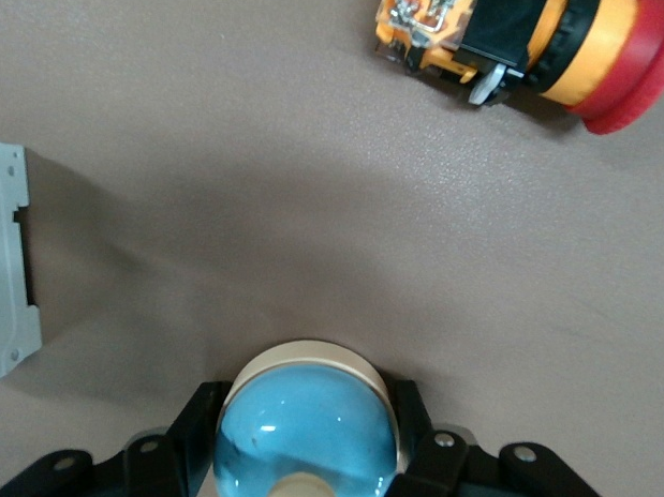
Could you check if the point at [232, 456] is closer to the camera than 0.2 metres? yes
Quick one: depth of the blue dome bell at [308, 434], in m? 0.121 metres
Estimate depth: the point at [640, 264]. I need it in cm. 14.2 centimetres
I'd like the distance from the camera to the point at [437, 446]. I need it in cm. 10.9 centimetres
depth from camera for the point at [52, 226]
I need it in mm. 144 millimetres
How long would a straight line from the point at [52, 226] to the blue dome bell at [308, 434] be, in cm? 11.2 centimetres
